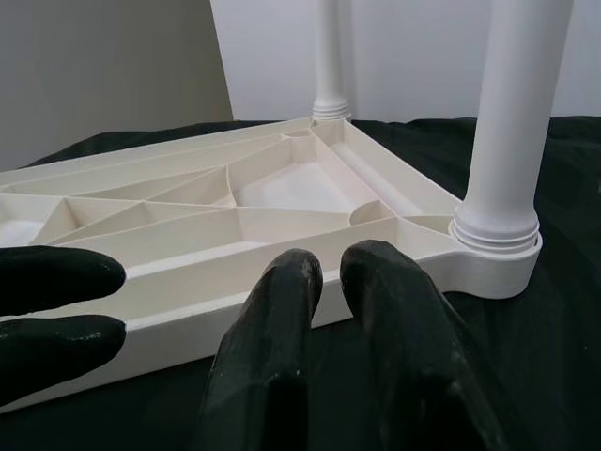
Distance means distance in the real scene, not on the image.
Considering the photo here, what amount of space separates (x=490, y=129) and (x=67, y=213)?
1.110 feet

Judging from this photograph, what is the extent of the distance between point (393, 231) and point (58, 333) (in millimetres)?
196

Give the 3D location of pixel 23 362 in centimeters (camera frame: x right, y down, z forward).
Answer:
(-8.7, 4.4, 11.8)

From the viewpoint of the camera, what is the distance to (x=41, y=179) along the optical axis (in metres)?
0.374

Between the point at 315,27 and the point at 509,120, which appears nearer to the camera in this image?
the point at 509,120

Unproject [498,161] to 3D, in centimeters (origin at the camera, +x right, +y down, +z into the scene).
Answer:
(10.3, -3.1, 20.0)

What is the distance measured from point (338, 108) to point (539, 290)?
33.7cm

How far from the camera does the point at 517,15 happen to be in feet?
0.562

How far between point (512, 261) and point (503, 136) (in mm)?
69

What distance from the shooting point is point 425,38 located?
1.595 feet

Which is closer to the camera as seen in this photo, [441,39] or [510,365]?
[510,365]

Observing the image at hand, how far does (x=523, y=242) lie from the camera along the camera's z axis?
21.1cm

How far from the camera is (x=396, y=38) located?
0.497 metres

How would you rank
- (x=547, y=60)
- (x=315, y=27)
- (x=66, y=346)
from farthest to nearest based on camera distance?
(x=315, y=27)
(x=547, y=60)
(x=66, y=346)

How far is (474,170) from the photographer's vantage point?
0.695ft

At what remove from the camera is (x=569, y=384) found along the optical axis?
0.176 metres

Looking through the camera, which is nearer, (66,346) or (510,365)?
(66,346)

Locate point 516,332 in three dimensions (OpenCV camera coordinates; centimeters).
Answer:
(11.6, 6.0, 20.4)

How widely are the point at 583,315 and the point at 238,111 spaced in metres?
0.574

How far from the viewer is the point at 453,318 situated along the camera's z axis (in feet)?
0.214

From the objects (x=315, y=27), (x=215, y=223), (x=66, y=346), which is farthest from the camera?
(x=315, y=27)

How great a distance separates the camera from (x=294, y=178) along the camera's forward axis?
0.409m

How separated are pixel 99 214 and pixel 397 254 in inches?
12.47
